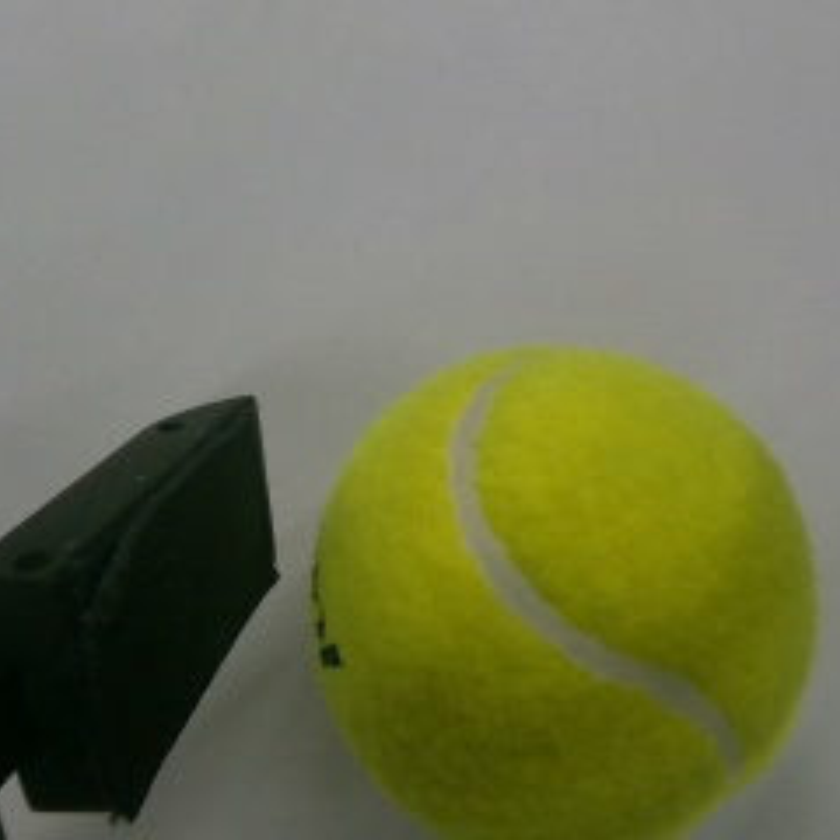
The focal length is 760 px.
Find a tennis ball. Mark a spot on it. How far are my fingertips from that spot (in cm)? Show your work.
Where the fingertips would meet: at (603, 433), depth ≈ 11.2 cm
Tennis ball: at (565, 572), depth ≈ 7.7 cm
Forward = object depth − fingertip depth = 7.7 − 11.2 = -3.5 cm
Right of the fingertips ≈ -0.7 cm
Down from the fingertips ≈ 1.3 cm
Total distance = √(forward² + right² + down²) = √((-3.5)² + (-0.7)² + 1.3²) = 3.8 cm
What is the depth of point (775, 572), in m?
0.08
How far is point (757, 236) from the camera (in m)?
0.18
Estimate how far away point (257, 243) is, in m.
0.15
